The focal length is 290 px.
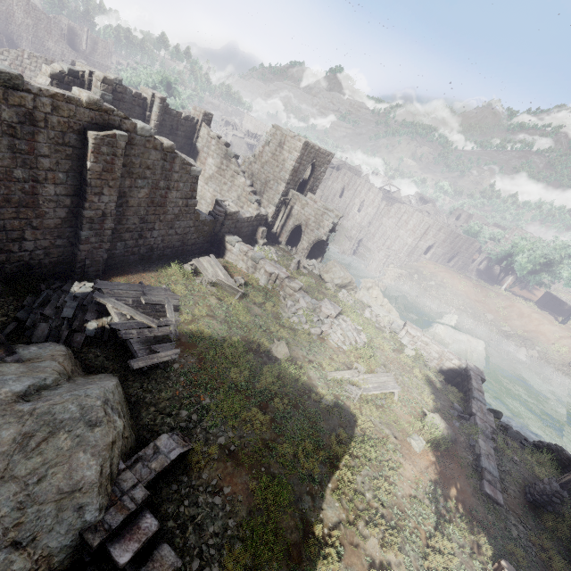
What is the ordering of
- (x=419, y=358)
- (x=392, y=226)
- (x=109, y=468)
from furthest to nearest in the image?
(x=392, y=226) > (x=419, y=358) > (x=109, y=468)

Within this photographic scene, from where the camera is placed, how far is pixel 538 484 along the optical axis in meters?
12.0

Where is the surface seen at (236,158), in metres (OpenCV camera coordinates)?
(-4.24, -11.08, 24.89)

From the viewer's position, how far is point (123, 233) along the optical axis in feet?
46.9

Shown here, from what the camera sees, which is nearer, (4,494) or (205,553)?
(4,494)

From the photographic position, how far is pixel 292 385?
1232 cm

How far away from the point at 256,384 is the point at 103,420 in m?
5.79

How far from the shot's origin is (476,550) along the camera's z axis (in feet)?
30.1

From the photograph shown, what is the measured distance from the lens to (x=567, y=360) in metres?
35.1

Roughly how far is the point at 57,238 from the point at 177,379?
25.7 feet

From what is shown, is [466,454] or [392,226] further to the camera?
[392,226]

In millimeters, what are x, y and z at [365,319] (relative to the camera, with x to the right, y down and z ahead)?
(5873, 2527, 21000)

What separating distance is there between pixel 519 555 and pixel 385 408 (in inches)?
234

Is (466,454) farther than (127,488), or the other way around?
(466,454)

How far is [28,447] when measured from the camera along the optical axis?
5.84 metres

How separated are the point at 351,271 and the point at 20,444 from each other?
39480mm

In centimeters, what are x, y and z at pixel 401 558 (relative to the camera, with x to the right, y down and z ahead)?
(334, 784, 819)

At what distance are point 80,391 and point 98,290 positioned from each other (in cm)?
506

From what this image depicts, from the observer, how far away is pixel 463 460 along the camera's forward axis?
12414 millimetres

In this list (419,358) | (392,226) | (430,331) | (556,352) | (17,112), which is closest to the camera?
(17,112)

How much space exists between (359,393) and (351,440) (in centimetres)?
241

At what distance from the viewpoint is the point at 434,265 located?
162ft

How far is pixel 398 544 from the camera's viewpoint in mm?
8422
